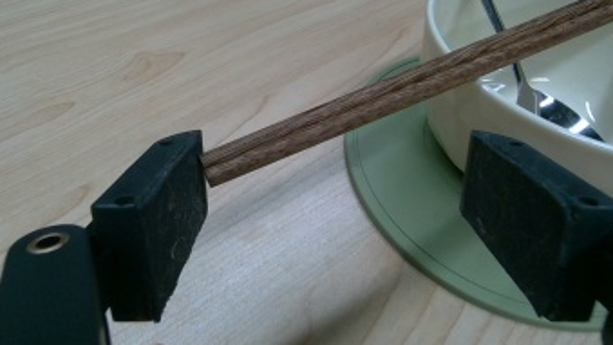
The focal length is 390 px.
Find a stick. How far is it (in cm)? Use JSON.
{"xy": [317, 127], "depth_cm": 10.2}
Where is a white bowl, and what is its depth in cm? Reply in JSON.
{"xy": [608, 73], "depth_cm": 18.6}
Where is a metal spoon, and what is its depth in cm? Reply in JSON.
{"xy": [534, 100], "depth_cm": 17.1}
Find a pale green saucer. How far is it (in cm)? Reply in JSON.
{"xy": [404, 176], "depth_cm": 17.8}
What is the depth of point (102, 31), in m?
0.25
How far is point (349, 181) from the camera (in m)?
0.18
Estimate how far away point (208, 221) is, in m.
0.17
